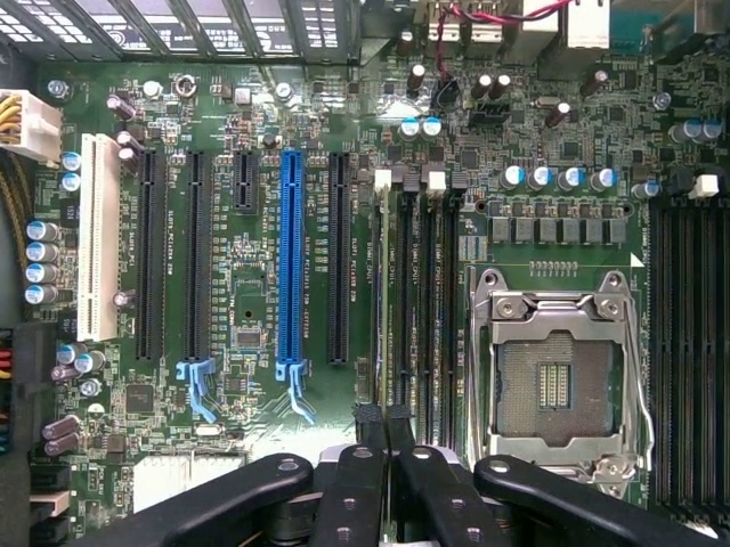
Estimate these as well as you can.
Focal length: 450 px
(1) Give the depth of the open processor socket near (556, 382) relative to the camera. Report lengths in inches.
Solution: 7.8 inches
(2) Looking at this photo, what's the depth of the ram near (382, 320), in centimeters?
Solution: 19.7 centimeters
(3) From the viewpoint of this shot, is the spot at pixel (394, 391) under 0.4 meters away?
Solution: Yep
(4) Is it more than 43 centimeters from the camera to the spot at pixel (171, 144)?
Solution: Nope
